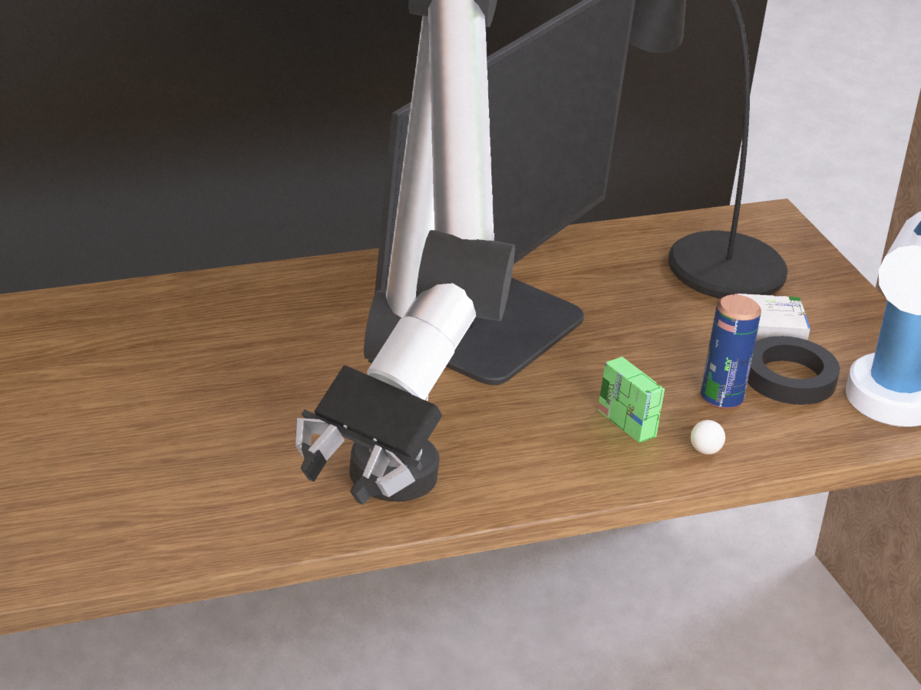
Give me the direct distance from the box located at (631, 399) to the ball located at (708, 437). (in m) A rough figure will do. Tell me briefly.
I'd say 0.1 meters.
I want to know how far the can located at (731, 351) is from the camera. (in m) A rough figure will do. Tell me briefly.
I'd say 2.9 meters.
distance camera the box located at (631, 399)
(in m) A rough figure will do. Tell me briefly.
That's 2.8 meters.
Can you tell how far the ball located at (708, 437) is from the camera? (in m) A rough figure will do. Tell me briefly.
Close to 2.8 meters.
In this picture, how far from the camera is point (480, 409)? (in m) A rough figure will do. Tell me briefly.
It's roughly 2.9 meters from the lens.
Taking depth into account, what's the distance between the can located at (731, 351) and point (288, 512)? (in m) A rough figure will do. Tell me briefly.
They're about 0.6 meters apart.
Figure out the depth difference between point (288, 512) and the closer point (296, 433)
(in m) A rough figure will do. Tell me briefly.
0.4 meters more distance.
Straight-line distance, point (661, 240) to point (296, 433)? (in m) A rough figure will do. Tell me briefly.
Roughly 1.1 meters.
